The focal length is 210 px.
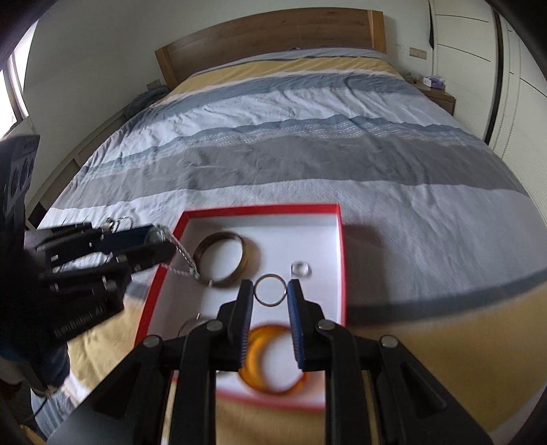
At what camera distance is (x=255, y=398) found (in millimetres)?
140

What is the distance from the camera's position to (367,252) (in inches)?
8.57

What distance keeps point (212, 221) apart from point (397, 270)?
0.238m

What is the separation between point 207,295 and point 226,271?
36mm

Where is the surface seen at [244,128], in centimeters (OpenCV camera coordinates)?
(-6.5, -25.3, 48.0)

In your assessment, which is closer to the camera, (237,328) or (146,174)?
(237,328)

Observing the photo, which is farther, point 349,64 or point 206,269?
point 349,64

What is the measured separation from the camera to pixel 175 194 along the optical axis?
354 millimetres

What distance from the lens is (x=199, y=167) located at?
1.295ft

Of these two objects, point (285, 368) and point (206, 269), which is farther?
point (206, 269)

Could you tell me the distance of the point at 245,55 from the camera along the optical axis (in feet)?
3.878

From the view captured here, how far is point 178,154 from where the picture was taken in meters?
0.463

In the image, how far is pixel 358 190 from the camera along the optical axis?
0.273 m

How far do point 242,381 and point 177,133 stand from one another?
2.231ft

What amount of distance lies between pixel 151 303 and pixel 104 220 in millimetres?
321

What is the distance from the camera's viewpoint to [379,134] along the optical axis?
1.194ft

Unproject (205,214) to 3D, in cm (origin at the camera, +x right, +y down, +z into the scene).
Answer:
(-8.6, -2.2, 27.0)

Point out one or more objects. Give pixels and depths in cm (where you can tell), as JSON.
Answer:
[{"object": "watch strap", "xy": [183, 258], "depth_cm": 16.2}, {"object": "nightstand", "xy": [438, 92]}, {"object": "amber bangle", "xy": [270, 363]}, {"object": "clear ring", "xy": [301, 269]}, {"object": "gold bangle", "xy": [222, 258]}, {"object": "thin silver ring", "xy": [270, 290]}]
